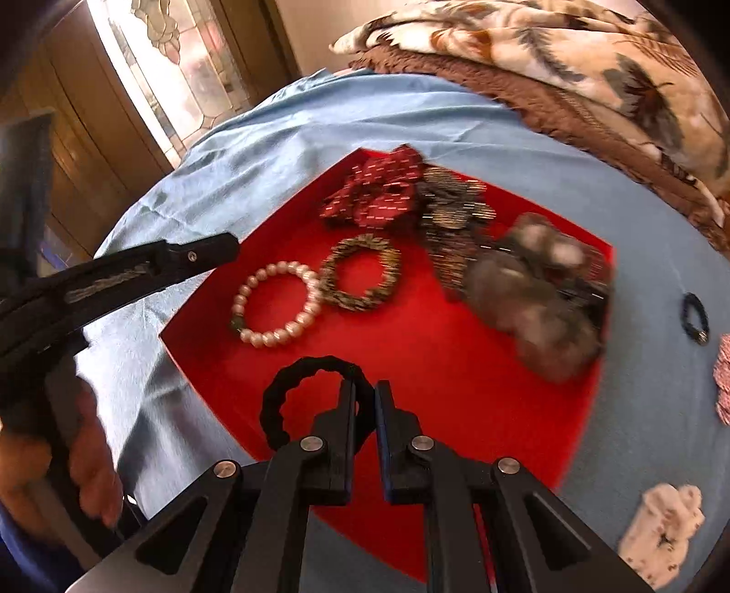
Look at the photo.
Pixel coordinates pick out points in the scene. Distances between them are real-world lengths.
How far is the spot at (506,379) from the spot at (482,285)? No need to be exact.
66 mm

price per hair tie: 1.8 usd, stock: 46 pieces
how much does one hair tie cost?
1.8 usd

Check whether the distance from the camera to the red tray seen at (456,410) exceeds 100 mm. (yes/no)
yes

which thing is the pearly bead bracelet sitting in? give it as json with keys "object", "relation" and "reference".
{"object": "pearly bead bracelet", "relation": "in", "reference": "red tray"}

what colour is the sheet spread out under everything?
the sheet is a light greyish blue.

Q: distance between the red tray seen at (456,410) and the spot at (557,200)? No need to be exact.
231 mm

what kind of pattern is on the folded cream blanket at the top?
brown leaves and flowers

